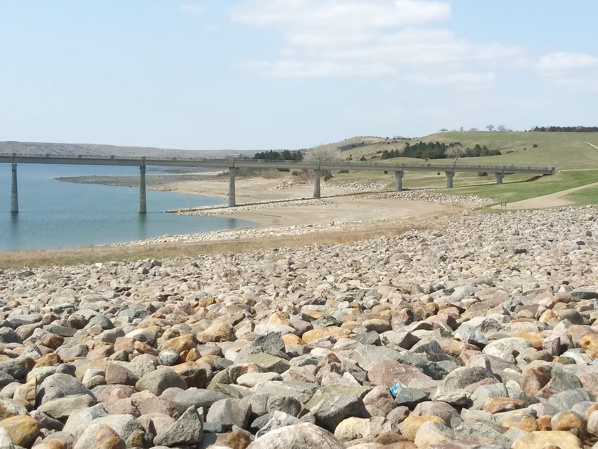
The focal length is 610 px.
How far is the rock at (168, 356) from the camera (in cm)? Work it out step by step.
Edge pixels: (157, 357), (180, 357)
Real size ≈ 28.1 cm
Size in the image = 180 - 157 = 23 px
Depth = focal length × real size / size in the image = 610 × 28.1 / 23 = 745.3 cm
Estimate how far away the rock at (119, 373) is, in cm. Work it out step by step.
Edge pixels: (105, 376), (138, 377)
Real size ≈ 36.7 cm
Size in the image = √((138 - 105)² + (377 - 376)²) = 33 px
Depth = focal length × real size / size in the image = 610 × 36.7 / 33 = 678.4 cm
